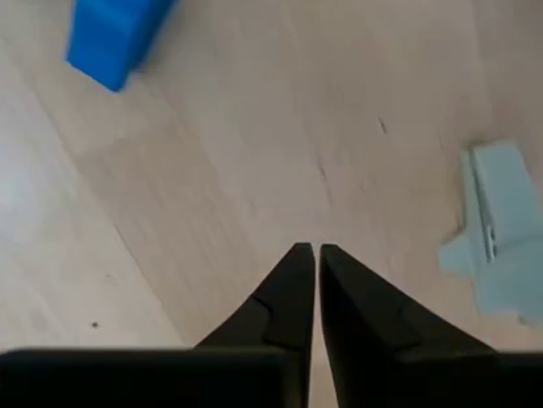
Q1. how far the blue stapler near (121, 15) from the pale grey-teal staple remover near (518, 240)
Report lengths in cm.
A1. 12.3 cm.

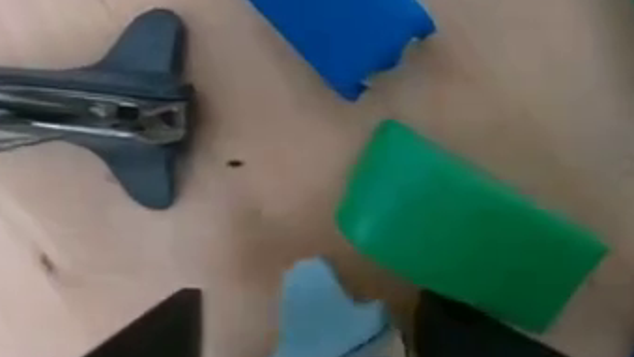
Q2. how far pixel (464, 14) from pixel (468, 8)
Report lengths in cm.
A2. 0.1 cm.

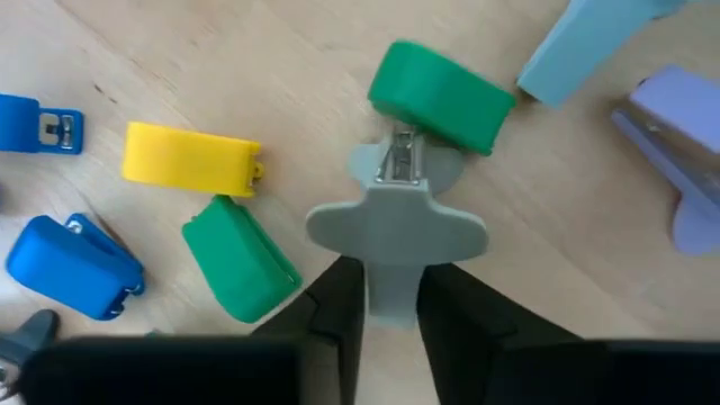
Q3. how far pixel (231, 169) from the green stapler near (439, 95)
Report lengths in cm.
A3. 6.3 cm.

